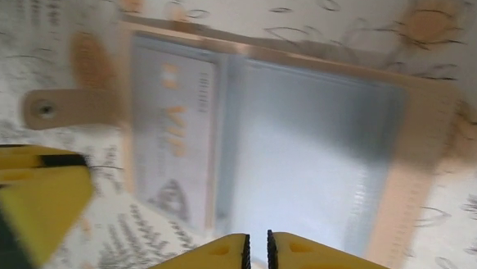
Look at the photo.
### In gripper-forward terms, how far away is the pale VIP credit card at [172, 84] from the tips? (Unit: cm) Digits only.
8.1

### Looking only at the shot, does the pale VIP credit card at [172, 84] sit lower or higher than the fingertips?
higher

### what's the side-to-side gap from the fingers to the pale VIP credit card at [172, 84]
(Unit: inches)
left 1.6

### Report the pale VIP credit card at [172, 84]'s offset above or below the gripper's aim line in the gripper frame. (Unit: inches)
up 0.9

